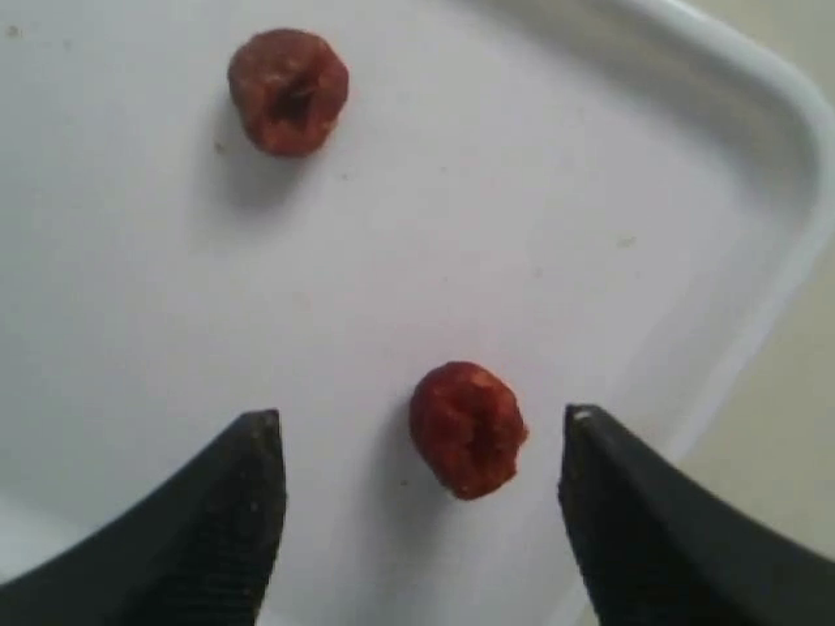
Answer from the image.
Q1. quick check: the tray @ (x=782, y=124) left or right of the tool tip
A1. right

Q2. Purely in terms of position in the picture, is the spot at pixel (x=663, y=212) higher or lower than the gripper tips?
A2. higher

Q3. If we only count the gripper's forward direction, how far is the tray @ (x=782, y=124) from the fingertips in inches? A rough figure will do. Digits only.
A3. 2

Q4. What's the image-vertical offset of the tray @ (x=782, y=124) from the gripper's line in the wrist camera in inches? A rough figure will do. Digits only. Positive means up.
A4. +2

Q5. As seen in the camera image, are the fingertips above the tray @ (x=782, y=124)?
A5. no

